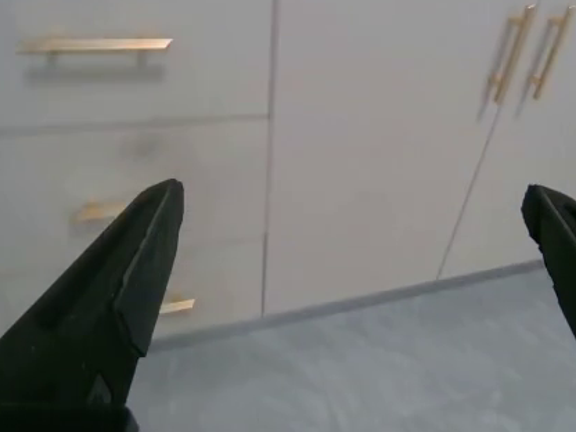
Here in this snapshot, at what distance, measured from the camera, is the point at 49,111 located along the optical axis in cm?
53.0

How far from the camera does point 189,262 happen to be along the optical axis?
2.434ft

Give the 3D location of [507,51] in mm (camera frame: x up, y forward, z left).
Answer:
(250, 658, -335)

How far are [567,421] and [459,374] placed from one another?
22.2 centimetres

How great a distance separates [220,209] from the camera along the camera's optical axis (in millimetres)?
692

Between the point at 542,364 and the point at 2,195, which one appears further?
the point at 542,364

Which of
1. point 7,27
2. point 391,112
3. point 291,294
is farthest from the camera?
point 291,294

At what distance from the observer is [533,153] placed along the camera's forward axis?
2.720 ft

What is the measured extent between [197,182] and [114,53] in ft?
0.665

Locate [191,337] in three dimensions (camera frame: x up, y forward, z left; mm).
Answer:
(-242, 928, 190)

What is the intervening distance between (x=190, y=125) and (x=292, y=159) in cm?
16.0

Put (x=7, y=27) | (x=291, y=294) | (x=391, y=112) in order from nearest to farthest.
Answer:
(x=7, y=27)
(x=391, y=112)
(x=291, y=294)

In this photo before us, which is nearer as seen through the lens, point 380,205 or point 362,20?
point 362,20

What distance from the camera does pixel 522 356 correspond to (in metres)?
0.962

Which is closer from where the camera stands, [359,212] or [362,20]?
[362,20]

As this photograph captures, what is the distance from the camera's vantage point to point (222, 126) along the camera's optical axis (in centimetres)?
60.3

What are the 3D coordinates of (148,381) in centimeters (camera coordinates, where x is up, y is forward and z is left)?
(-30.9, 87.4, 25.7)

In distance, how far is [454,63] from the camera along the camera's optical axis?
2.115 feet

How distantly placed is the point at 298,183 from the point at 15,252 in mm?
400

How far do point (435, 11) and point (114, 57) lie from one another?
1.327 feet

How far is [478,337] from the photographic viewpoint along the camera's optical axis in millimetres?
990

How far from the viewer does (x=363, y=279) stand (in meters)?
0.923

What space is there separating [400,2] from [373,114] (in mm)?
160
